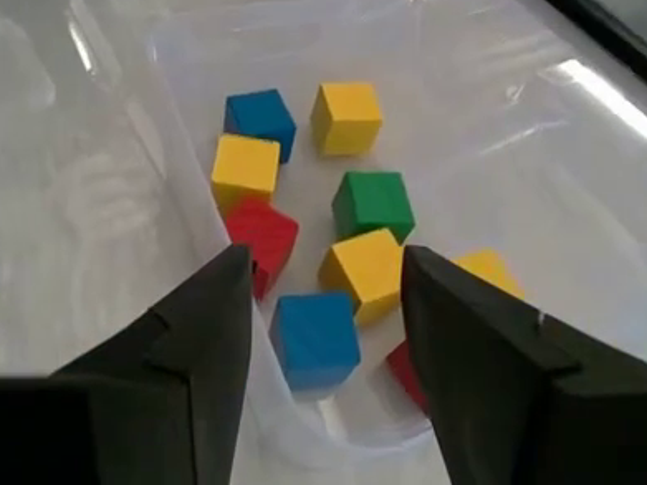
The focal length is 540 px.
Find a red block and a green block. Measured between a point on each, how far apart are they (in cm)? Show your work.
Red block: pixel (263, 229), depth ≈ 23.7 cm
Green block: pixel (369, 204), depth ≈ 25.3 cm
Gap across the image ≈ 5.1 cm
Depth gap = 25.3 - 23.7 = 1.6 cm
Total distance = √(gap across the image² + depth gap²) = √(5.1² + 1.6²) = 5.3 cm
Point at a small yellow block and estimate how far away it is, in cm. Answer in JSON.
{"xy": [359, 270], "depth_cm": 23.1}
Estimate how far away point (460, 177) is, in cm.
32.1
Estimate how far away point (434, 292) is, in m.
0.09
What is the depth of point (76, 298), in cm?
24.3
